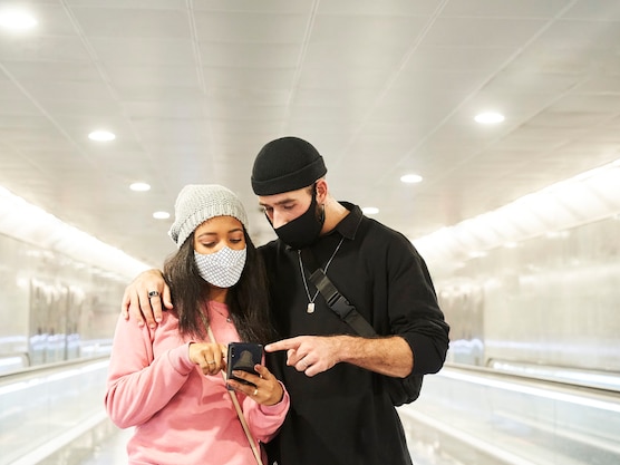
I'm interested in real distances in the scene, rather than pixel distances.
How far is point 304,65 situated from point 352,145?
12.7 ft

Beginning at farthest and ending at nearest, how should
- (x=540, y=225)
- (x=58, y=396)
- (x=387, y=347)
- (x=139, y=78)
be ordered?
(x=540, y=225), (x=58, y=396), (x=139, y=78), (x=387, y=347)

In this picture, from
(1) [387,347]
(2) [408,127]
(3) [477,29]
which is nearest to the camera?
(1) [387,347]

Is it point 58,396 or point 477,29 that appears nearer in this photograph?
point 477,29

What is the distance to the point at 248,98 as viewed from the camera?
9.61 m

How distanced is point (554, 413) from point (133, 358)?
968 cm

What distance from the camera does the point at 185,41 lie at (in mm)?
7674

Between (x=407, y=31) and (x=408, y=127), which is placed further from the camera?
(x=408, y=127)

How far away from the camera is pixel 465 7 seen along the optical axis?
6.84 m

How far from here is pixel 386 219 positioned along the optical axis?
20.6 m

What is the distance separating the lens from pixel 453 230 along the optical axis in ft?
75.9

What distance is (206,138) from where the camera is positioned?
11767mm

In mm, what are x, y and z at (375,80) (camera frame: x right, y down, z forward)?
(648, -1506, 8880)

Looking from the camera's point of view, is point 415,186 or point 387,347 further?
point 415,186

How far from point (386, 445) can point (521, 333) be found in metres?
15.9

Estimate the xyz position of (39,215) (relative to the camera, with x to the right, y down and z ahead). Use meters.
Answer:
(-6.15, -0.38, 20.21)

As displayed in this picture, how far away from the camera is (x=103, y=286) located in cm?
3133

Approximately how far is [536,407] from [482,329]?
936 cm

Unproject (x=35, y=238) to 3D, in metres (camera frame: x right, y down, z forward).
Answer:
(-6.43, 0.13, 20.77)

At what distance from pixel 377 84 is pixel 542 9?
2.37 metres

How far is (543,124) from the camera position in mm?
10872

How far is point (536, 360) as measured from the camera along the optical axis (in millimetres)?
17628

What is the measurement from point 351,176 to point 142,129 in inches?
175
